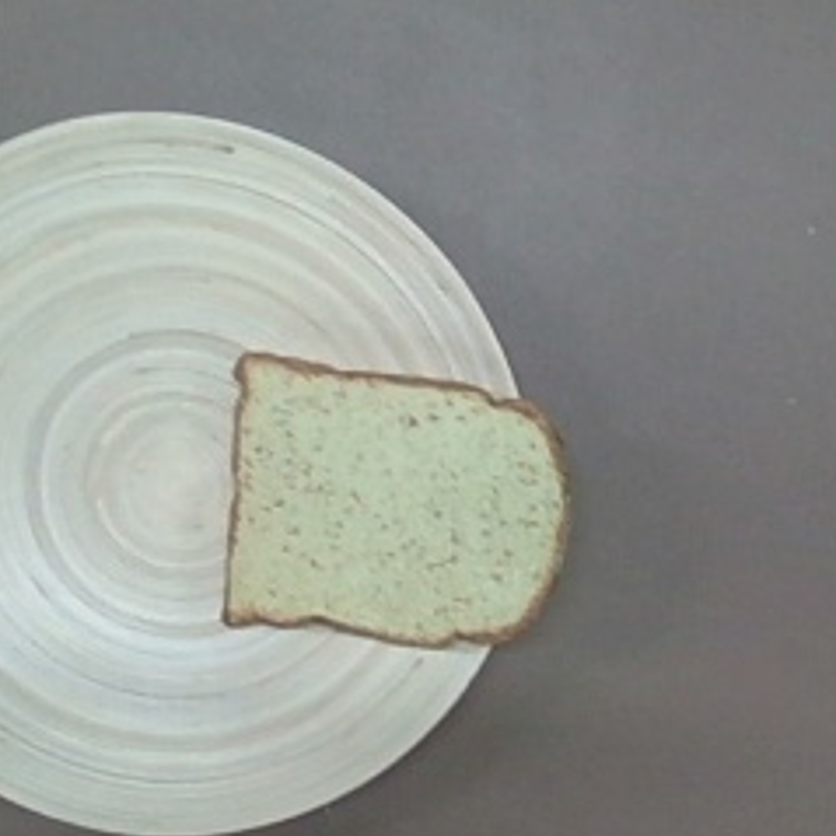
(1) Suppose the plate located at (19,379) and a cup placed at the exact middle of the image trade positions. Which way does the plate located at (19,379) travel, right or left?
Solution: right
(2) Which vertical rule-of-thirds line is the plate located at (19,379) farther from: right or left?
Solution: right
